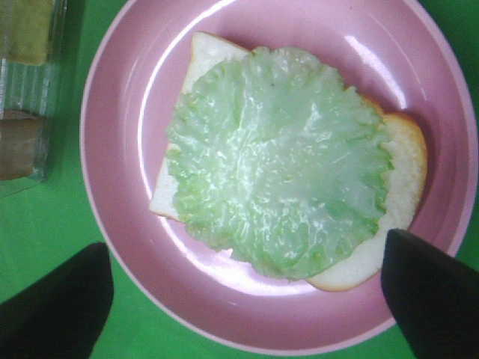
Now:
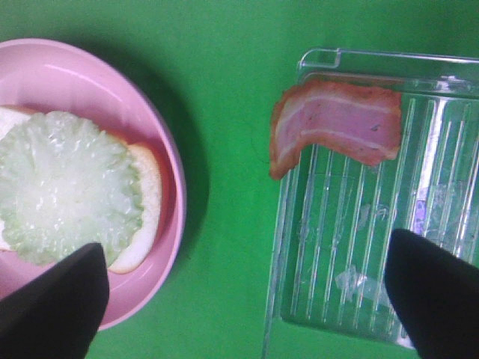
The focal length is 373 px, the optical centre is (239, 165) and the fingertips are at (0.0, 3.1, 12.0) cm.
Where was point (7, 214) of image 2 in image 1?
[186, 174]
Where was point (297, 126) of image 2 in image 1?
out of view
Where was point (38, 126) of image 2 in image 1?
[258, 65]
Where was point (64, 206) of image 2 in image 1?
[267, 181]
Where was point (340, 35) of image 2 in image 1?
out of view
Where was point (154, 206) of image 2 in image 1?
[404, 211]
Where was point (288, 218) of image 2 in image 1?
out of view
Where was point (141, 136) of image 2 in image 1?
[393, 106]
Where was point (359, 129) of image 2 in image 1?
out of view
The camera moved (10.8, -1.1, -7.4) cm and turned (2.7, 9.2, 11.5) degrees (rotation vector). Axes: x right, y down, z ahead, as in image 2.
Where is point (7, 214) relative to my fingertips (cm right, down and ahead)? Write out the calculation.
In image 1: (186, 174)
Lens distortion: small
Corrected for the turn = (186, 174) rotated by (-2.7, -9.2, -11.5) degrees = (128, 209)
Parallax in x = 128 − 7 = 121 px
Pixels from centre = 128 − 239 = -111 px
Depth = (focal length × move right − pixels from centre × move ahead) ÷ parallax = (373 × 10.8 − (-111) × (-7.4)) ÷ 121 = (4028.4 − 821.4) ÷ 121 = 3207 ÷ 121 = 26.5 cm
Right of the camera ≈ -16.2 cm
Down from the camera ≈ 3.4 cm
From the fingertips = (right, down, depth) − fingertips = (-16.2, 3.4, 26.5) − (0.0, 3.1, 12.0) = (-16.2, 0.3, 14.5) cm
Between the fingers? no
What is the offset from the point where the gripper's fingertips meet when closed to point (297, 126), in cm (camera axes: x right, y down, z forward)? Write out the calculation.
In image 1: out of view, so can't triangulate
Depth ≈ 20.3 cm
Right of the camera = (x − centre x) × depth ÷ focal length = (297 − 239) × 20.3 ÷ 373 = 3.2 cm
Down from the camera = (y − centre y) × depth ÷ focal length = (126 − 165) × 20.3 ÷ 373 = -2.1 cm
From the fingertips = (right, down, depth) − fingertips = (3.2, -2.1, 20.3) − (0.0, 3.1, 12.0) = (3.2, -5.2, 8.3) cm
Between the fingers? no
